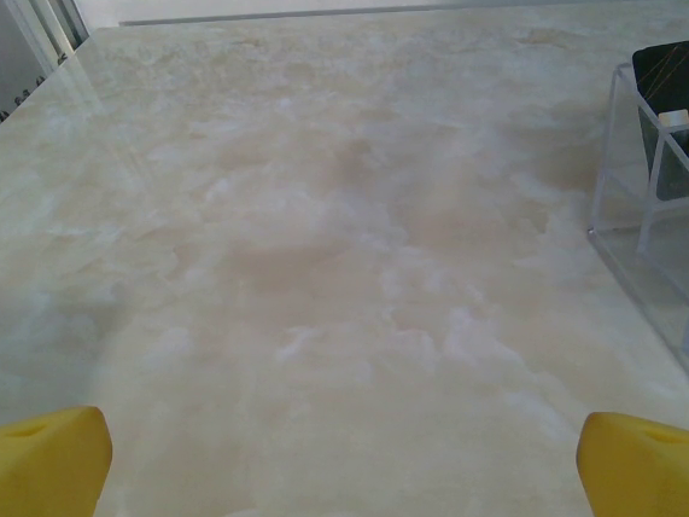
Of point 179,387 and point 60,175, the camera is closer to point 179,387.
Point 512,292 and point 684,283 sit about 66 millimetres from each other.
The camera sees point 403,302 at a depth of 189 millimetres.
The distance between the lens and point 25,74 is 413 millimetres.
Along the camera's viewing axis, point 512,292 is 187 millimetres out.
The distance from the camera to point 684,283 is 183 millimetres.
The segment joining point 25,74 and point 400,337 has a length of 429 millimetres.
